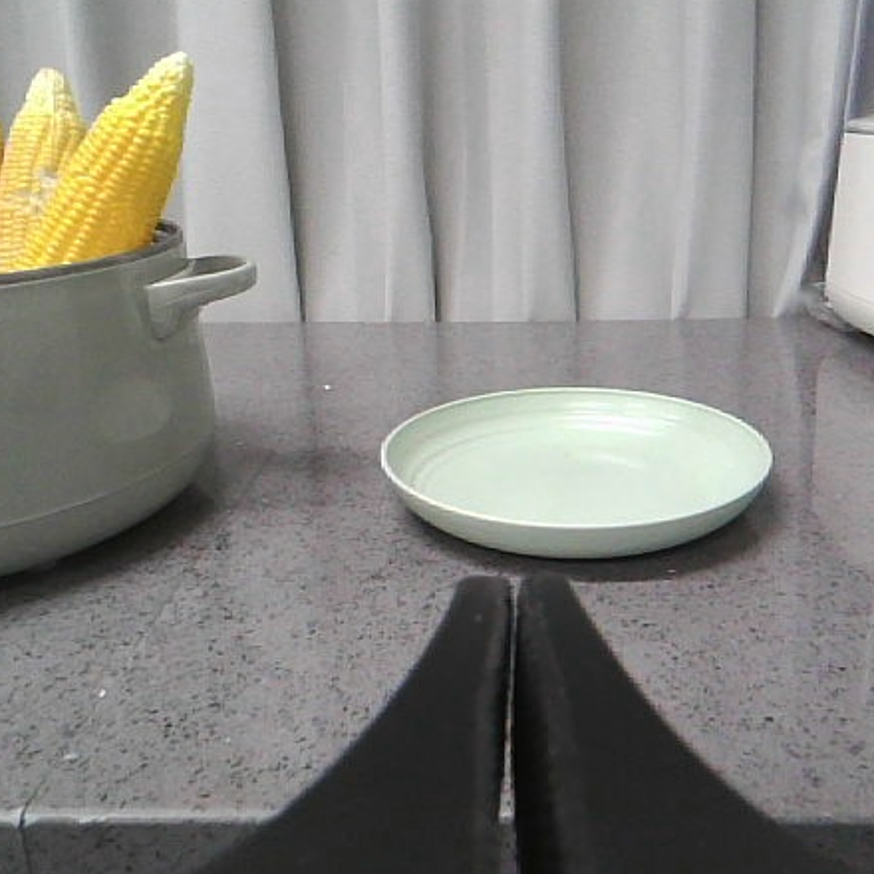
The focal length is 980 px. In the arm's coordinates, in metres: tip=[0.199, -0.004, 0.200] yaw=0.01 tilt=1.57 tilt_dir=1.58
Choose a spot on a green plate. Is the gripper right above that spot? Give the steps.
Green plate: pixel (577, 469)
Where the gripper would land: below the picture
Error right in the picture ≈ 0.032 m
Error up in the picture ≈ 0.376 m
Picture right, in the arm's axes = (cos(yaw), sin(yaw)) = (cos(0.01), sin(0.01)) = (1.000, 0.010)
Picture up, in the arm's axes = (-sin(yaw), cos(yaw)) = (-0.010, 1.000)
Move = error right × picture right + error up × picture up = 0.032 × (1.000, 0.010) + 0.376 × (-0.010, 1.000) = (0.028, 0.376) m
Target = tip + move = (0.199, -0.004) + (0.028, 0.376) = (0.227, 0.372) m
Length of the move = √(0.028² + 0.376²) = 0.377 m
Lined up (within 0.02 m)? 0.377 ≥ 0.02, so no
